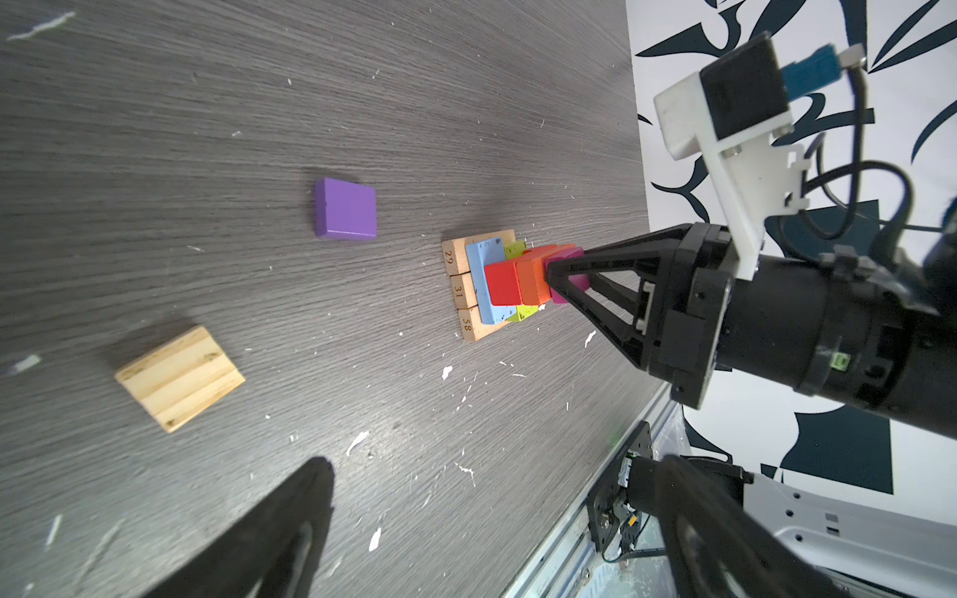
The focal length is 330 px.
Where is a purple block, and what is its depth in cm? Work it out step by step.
Location: (344, 200)
Edge pixels: (345, 182), (345, 238)
Apparent span = 238 − 182 = 56 px
Actual span ≈ 3.1 cm
Distance from the camera = focal length × actual span / apparent span = 330 × 3.1 / 56 = 18.3 cm
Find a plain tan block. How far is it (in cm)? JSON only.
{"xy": [187, 374], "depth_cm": 13.9}
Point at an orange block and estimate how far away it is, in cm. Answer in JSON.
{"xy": [530, 268], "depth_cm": 22.2}
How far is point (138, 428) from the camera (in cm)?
13.8
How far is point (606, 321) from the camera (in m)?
0.199
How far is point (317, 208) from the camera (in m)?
0.188
